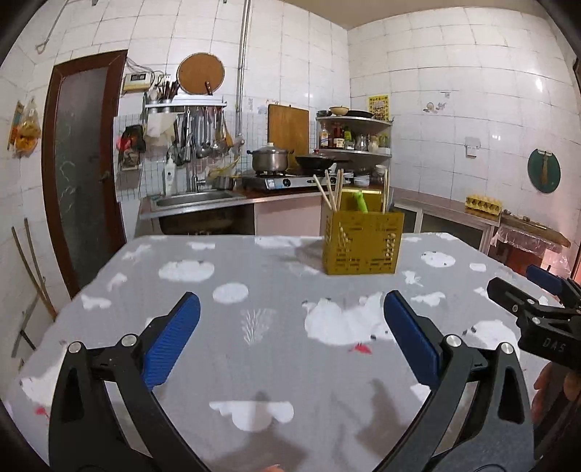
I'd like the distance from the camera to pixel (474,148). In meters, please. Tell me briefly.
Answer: In this image, the depth of pixel (474,148) is roughly 1.276 meters.
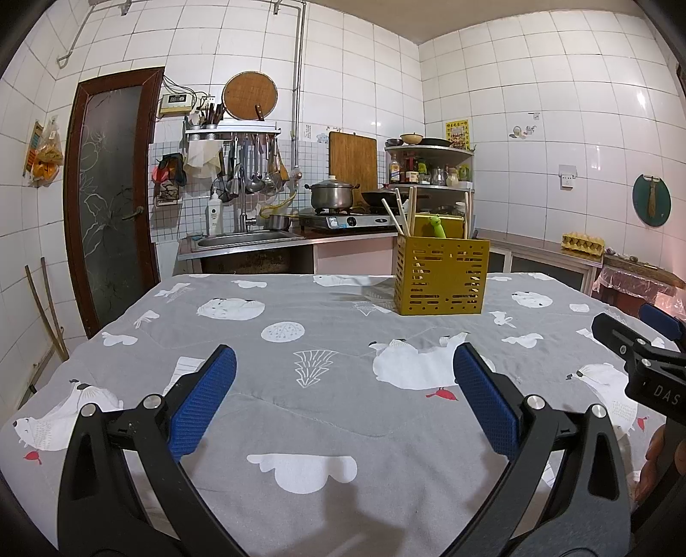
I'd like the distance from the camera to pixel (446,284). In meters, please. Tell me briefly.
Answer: In this image, the depth of pixel (446,284) is roughly 0.414 meters.
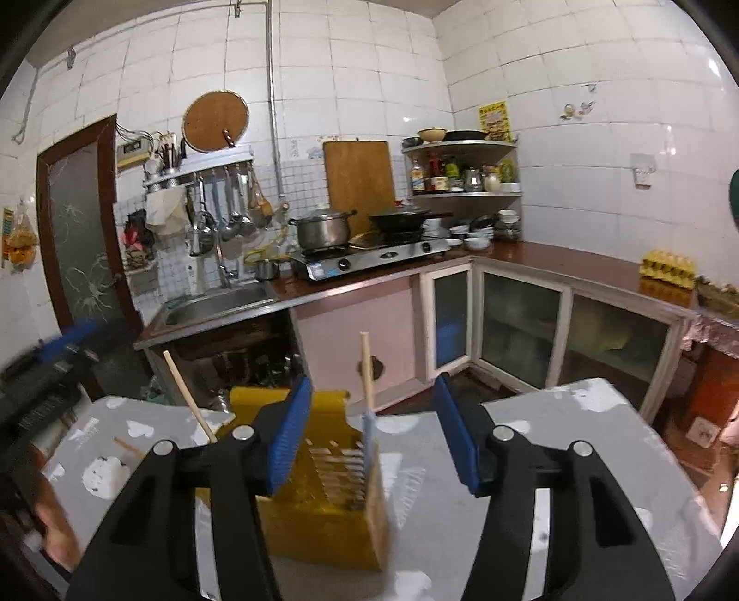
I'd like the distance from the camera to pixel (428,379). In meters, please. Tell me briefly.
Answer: In this image, the depth of pixel (428,379) is roughly 1.434 meters.
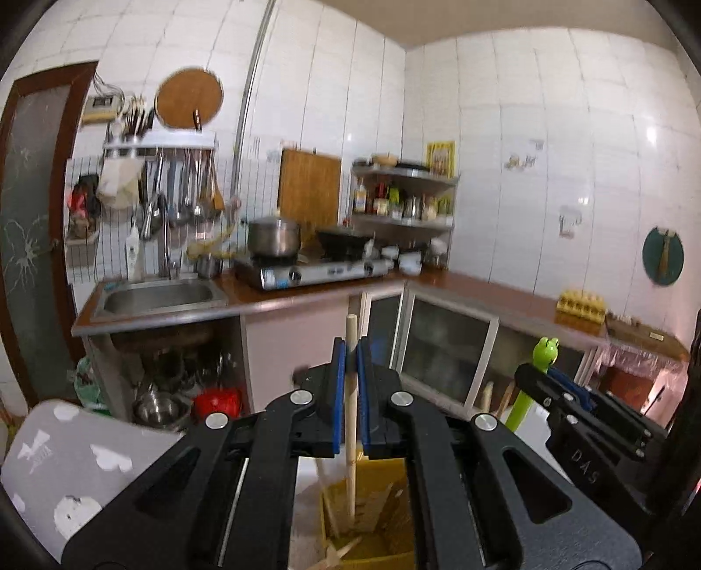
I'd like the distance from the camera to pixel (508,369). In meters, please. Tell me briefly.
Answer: In this image, the depth of pixel (508,369) is roughly 1.098 meters.
